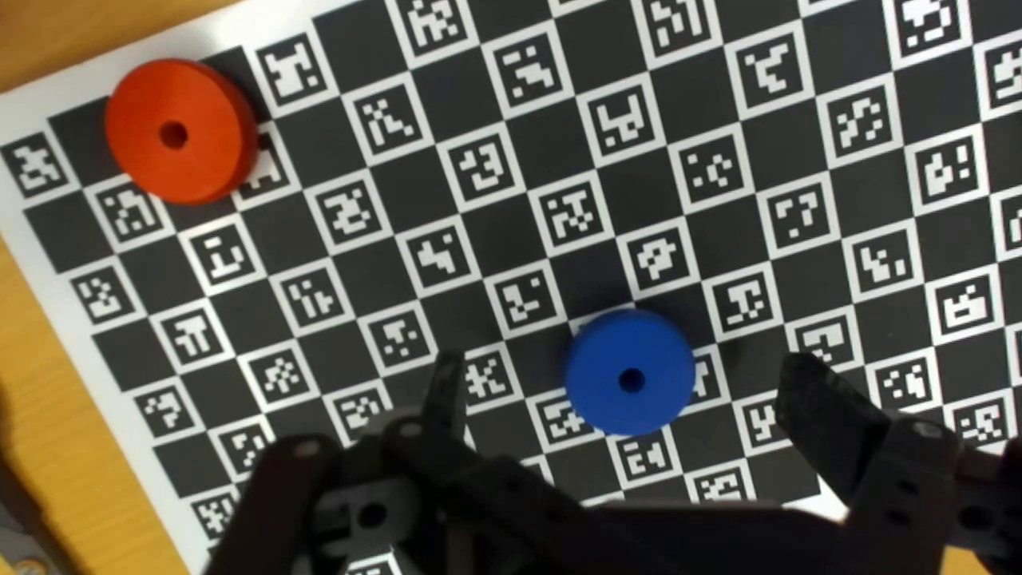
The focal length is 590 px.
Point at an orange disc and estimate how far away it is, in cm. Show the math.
Pixel: (183, 160)
Edges: (132, 180), (231, 81)
Apparent size = sqrt((231 - 132)^2 + (180 - 81)^2) = 140 px
Real size: about 3.8 cm
Distance from the camera = focal length * real size / apparent size = 590 * 3.8 / 140 = 16.0 cm
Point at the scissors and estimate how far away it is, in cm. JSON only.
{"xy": [17, 542], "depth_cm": 21.2}
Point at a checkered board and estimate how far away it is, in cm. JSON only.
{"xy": [344, 263], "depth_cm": 17.1}
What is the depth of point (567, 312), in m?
0.173
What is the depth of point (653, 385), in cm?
16.8
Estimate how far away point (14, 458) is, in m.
0.208
